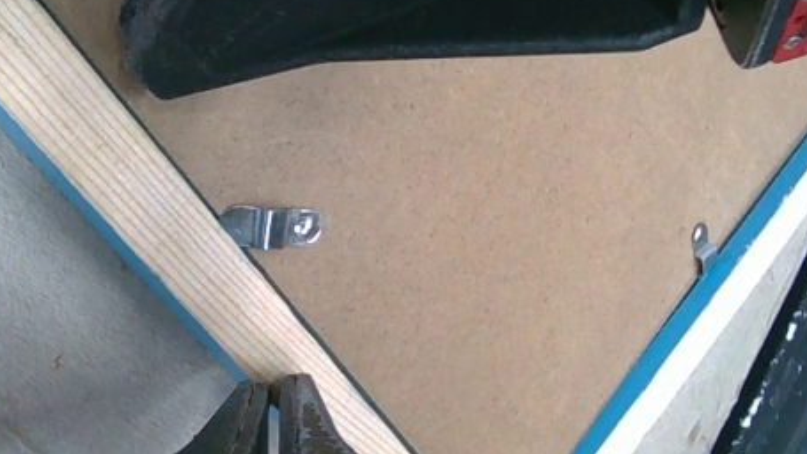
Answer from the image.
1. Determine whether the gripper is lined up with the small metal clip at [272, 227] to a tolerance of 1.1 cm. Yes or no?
no
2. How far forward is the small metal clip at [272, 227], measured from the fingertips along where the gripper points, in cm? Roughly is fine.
About 2 cm along the axis.
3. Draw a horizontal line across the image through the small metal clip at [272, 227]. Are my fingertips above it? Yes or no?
No.
